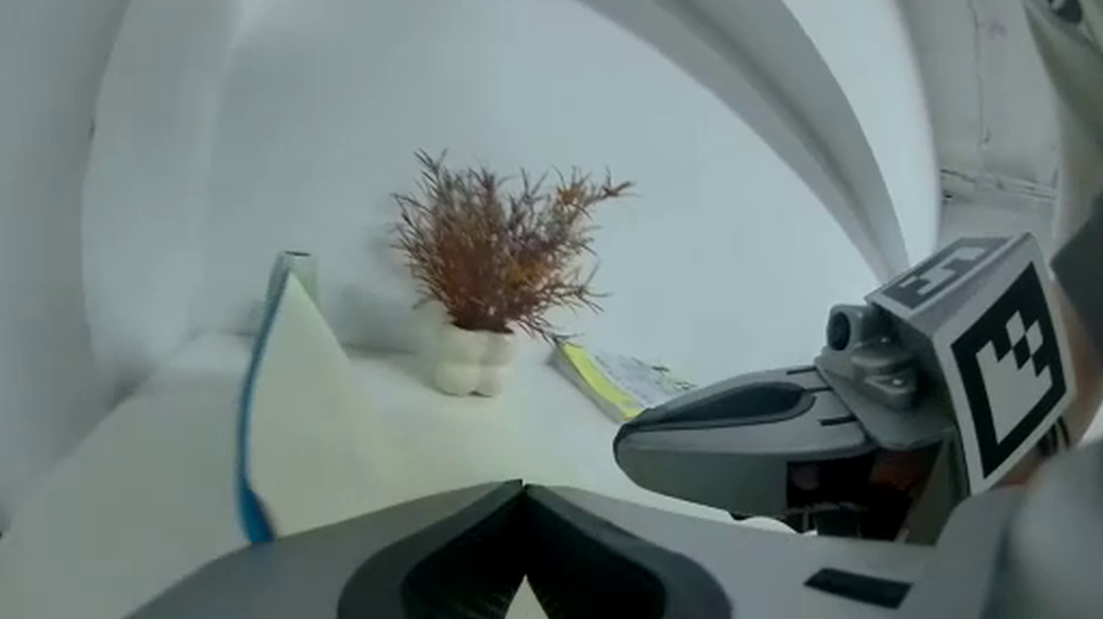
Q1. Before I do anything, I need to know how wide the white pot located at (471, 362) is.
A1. 8.9 cm

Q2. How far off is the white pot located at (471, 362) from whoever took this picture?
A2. 34.9 cm

